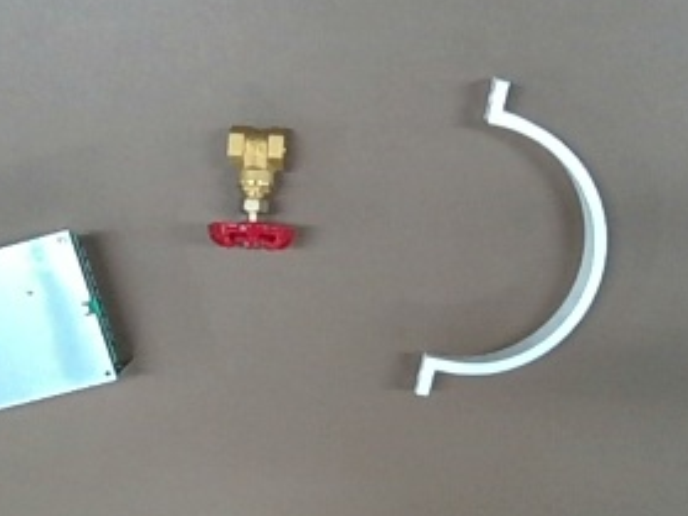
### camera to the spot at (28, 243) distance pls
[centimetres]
~57.4 centimetres

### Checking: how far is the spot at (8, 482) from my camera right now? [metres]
~0.644 metres

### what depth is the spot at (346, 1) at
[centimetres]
~58.1 centimetres

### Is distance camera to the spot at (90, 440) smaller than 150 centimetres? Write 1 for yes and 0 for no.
1

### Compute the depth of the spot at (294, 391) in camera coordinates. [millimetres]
~628 millimetres

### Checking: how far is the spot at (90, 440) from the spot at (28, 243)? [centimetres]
~14.9 centimetres

